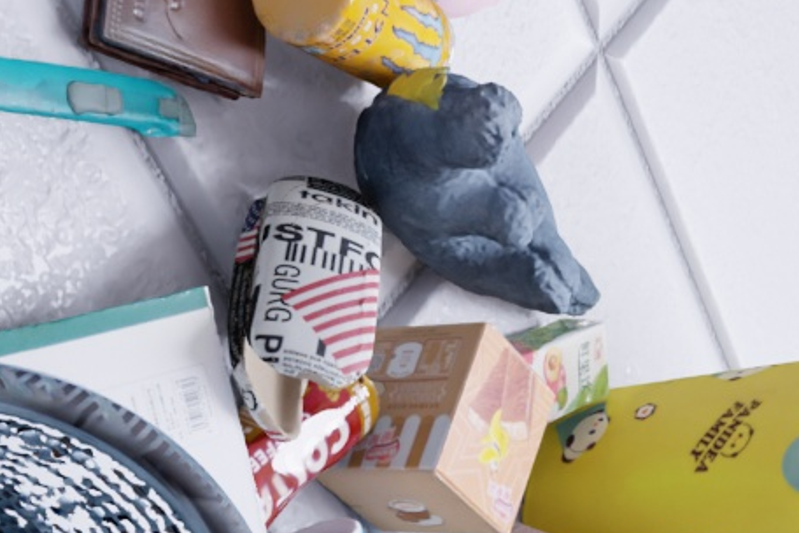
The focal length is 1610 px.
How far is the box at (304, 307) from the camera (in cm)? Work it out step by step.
Endpoints: (314, 176), (288, 438)
True span: about 13.2 cm
Span in the image = sqrt((314 - 288)^2 + (438 - 176)^2) = 263 px
Depth = focal length * true span / span in the image = 1610 * 13.2 / 263 = 80.8 cm
